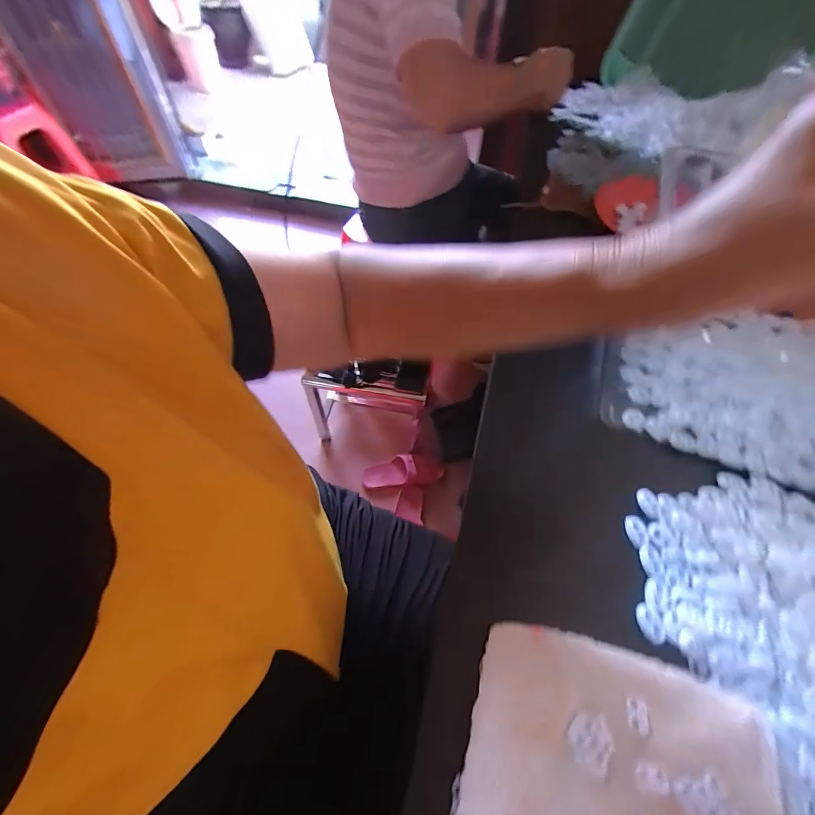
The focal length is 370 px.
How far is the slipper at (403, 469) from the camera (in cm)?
109.2
